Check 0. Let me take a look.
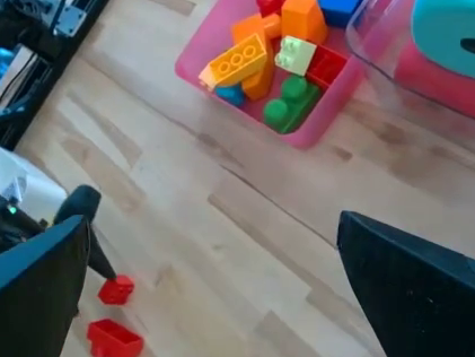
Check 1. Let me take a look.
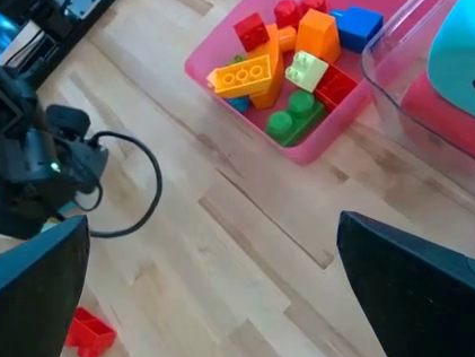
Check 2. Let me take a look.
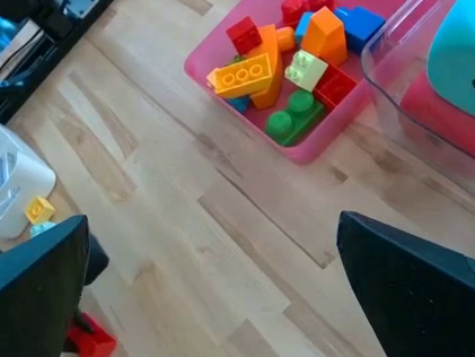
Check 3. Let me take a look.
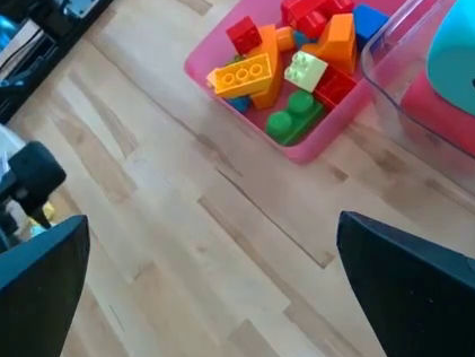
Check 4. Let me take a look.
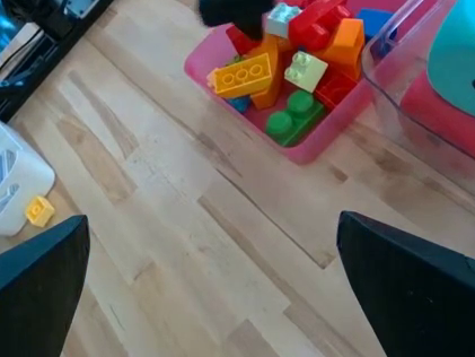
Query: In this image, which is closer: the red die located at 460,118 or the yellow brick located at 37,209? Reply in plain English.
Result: Going with the red die.
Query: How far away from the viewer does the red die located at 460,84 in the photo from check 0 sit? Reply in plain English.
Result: Somewhere near 28.9 centimetres.
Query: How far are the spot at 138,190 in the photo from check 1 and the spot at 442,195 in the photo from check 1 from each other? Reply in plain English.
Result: It's about 33.9 centimetres.
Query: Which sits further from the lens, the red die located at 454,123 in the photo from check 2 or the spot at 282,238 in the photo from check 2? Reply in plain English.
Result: The spot at 282,238 in the photo from check 2 is the farther one.
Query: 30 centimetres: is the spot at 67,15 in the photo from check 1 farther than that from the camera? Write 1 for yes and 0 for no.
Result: 1
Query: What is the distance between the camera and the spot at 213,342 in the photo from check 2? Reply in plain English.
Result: About 38.1 centimetres from the camera.
